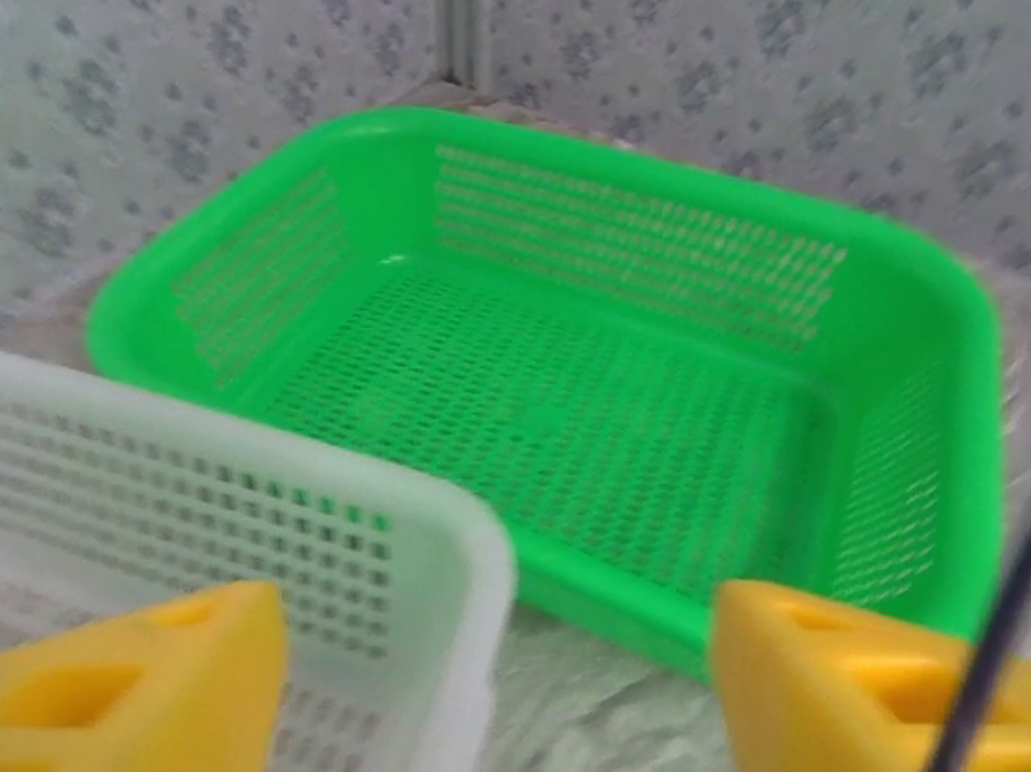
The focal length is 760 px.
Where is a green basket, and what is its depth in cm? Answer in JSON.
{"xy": [701, 377], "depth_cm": 43.6}
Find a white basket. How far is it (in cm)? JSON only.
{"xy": [37, 496], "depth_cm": 31.4}
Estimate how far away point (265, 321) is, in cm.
43.3
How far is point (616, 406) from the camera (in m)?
0.418
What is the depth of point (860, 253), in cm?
39.1
